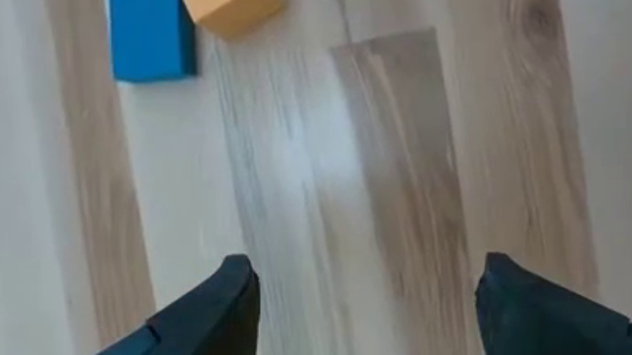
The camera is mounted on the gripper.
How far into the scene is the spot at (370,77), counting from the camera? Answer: 19.9 centimeters.
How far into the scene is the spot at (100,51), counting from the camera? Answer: 22.1 centimeters.
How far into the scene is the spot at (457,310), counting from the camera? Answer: 19.4 centimeters.
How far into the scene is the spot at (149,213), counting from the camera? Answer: 21.9 centimeters.
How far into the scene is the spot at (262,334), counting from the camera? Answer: 21.0 centimeters.
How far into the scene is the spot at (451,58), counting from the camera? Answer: 19.3 centimeters.
